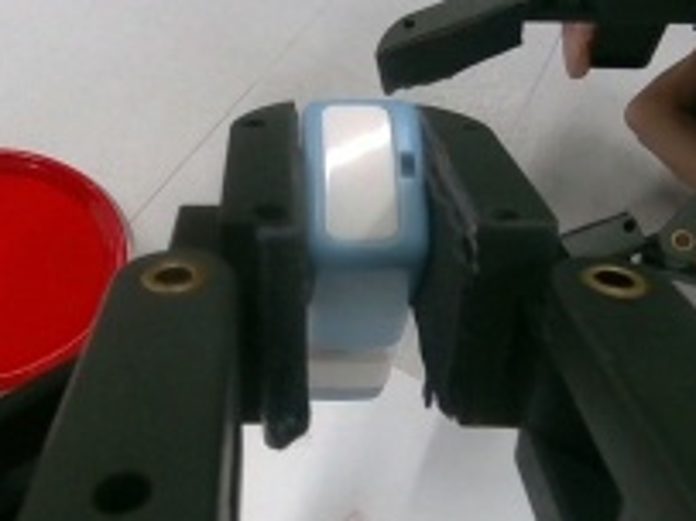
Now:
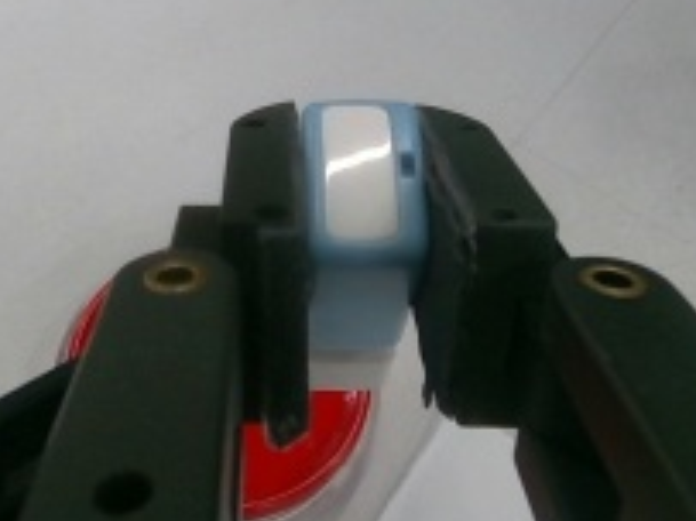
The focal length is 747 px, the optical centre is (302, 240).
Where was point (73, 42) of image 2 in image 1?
out of view
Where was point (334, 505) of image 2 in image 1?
hidden
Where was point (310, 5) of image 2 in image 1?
out of view
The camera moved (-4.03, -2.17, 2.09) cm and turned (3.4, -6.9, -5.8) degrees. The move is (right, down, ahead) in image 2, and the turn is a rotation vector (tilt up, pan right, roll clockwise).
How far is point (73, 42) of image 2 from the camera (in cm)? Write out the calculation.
Match in image 1: out of view, so can't triangulate
Depth by eye ≈ 26.5 cm
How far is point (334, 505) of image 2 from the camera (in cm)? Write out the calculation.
Match in image 1: hidden, so can't triangulate
Depth by eye ≈ 18.0 cm
